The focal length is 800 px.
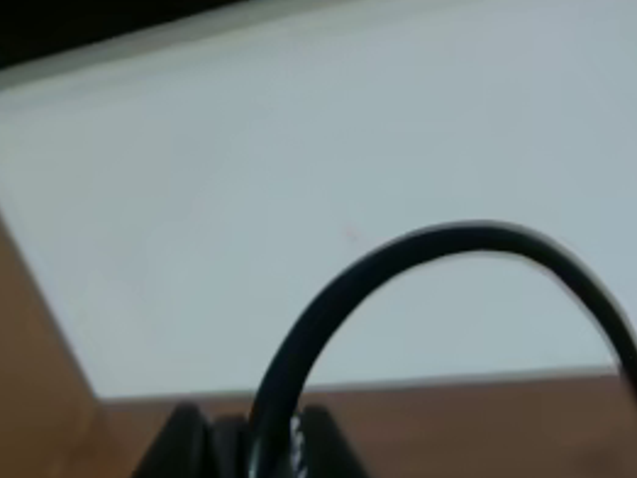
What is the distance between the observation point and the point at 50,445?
2.632 feet

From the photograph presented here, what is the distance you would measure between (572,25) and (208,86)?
11.31 inches

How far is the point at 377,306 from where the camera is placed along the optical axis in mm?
737

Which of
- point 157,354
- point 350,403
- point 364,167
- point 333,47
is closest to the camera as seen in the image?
point 333,47

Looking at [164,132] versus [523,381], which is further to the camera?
[523,381]

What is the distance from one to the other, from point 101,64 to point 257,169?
0.540ft

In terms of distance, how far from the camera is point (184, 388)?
852 millimetres

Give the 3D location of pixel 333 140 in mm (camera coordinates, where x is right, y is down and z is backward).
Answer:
(11, -83, -656)

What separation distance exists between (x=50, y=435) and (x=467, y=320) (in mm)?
430

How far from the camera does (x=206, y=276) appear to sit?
76.2 centimetres

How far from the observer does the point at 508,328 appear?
2.358 ft

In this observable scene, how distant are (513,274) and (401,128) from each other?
16.1cm

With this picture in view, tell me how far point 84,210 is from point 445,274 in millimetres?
344

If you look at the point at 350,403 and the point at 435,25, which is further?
the point at 350,403

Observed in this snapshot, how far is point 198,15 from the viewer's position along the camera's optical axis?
0.67 metres

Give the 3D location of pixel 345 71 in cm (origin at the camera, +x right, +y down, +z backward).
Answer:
(2.0, -13.3, -62.3)

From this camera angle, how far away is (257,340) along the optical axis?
2.598 ft

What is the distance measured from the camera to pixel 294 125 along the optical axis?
0.66 metres

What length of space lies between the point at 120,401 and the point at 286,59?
1.489 ft

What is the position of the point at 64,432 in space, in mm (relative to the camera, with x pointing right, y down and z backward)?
(-265, 201, -825)

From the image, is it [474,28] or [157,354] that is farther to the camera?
[157,354]

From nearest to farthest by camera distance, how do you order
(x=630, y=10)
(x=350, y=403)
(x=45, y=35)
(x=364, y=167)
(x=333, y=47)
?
(x=630, y=10) < (x=333, y=47) < (x=364, y=167) < (x=45, y=35) < (x=350, y=403)

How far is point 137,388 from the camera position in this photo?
0.87 metres
